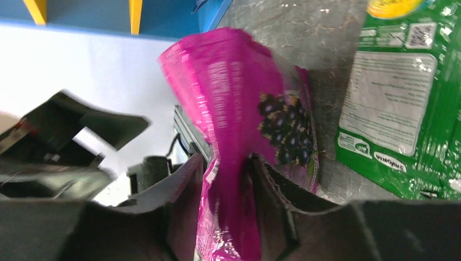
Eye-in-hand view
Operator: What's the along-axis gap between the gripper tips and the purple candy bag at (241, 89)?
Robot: 1.2 cm
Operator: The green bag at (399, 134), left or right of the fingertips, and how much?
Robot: 10.2 cm to the right
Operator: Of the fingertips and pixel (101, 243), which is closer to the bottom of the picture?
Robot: pixel (101, 243)
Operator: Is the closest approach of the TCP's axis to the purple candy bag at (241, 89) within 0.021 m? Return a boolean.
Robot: false
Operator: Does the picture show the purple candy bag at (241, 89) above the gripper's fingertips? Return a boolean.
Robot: true
